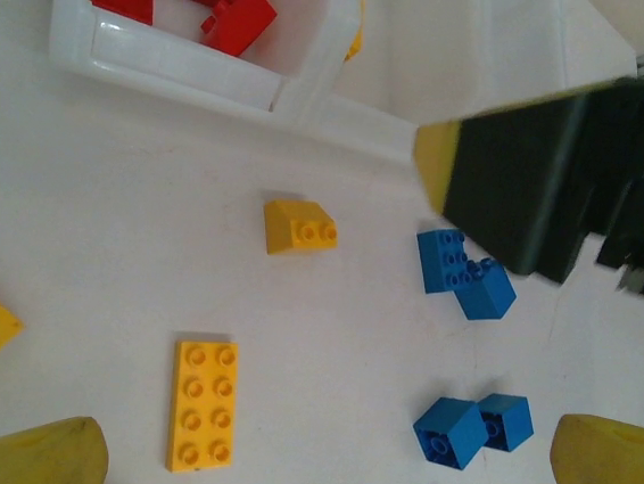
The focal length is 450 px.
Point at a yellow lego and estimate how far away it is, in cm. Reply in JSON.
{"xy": [204, 375], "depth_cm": 22.9}
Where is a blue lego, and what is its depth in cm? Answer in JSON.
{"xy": [450, 432], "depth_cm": 30.4}
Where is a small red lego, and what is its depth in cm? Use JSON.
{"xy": [237, 22], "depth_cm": 23.8}
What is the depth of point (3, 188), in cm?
19.5
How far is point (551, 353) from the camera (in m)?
0.456
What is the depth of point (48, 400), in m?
0.196
